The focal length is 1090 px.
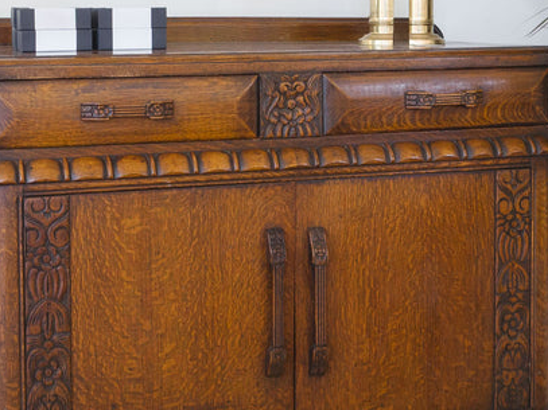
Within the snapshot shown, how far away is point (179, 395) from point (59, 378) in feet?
0.72

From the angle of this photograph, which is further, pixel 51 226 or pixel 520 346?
pixel 520 346

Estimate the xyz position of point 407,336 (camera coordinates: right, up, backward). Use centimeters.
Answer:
(25, -25, -208)

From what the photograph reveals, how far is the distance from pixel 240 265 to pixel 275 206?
0.12 m

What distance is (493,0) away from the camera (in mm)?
2721

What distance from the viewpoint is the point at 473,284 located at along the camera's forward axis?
6.93ft

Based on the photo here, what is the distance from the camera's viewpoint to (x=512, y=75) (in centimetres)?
209

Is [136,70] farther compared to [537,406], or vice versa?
[537,406]

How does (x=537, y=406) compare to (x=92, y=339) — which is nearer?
(x=92, y=339)

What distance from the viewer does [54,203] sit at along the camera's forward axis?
1.81m

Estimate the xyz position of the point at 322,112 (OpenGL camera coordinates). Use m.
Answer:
(0.09, 0.17, -1.96)

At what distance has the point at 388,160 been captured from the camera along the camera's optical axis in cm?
200

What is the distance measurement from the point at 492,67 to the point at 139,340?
2.73ft

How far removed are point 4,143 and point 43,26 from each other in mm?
289

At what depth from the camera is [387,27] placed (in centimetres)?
236

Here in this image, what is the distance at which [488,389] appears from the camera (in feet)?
7.10

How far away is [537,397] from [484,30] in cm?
97

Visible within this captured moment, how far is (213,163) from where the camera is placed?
1883mm

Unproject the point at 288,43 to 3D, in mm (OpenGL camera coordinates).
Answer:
(32, 353, -2384)

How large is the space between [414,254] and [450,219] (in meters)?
0.10

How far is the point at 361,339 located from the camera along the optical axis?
205cm
